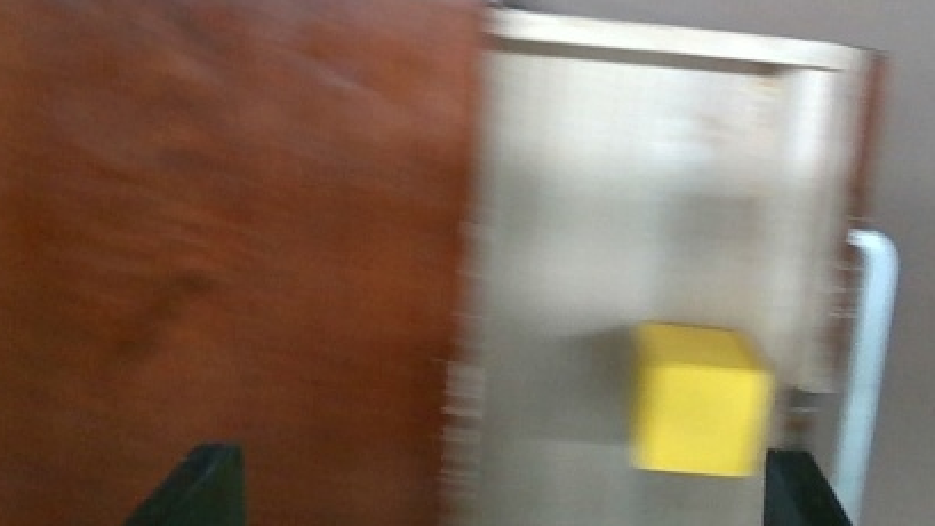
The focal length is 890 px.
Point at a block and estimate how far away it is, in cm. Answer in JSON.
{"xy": [705, 387], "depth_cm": 37.4}
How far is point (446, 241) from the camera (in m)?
0.32
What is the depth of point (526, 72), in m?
0.40
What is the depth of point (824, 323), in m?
0.36
